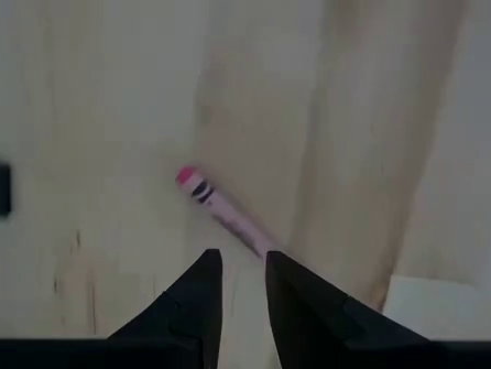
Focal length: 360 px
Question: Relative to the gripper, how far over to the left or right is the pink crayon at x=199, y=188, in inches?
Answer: 0.6 inches left

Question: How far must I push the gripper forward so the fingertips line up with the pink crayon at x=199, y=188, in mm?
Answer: 48 millimeters

